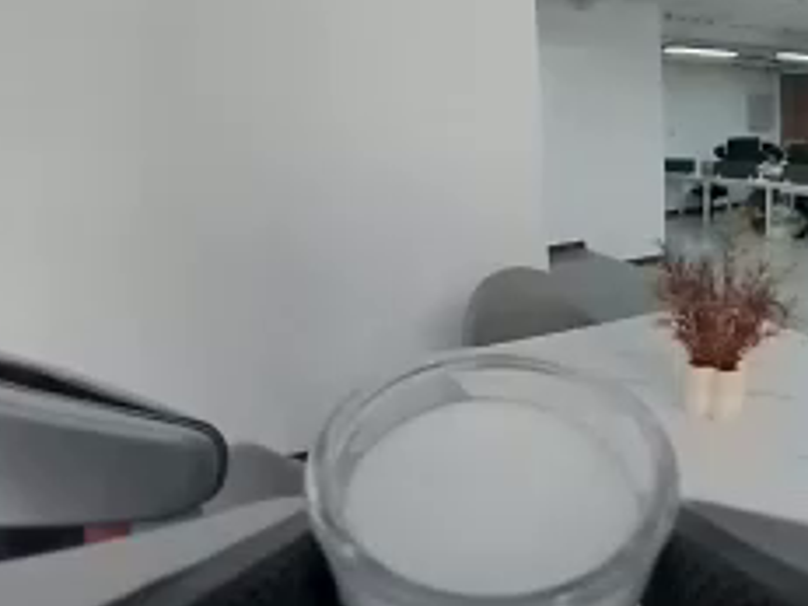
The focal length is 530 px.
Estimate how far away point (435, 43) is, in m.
1.656
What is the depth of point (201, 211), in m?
1.459
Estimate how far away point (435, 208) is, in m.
1.740
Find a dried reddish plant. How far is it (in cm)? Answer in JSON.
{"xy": [722, 295], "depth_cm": 67.8}
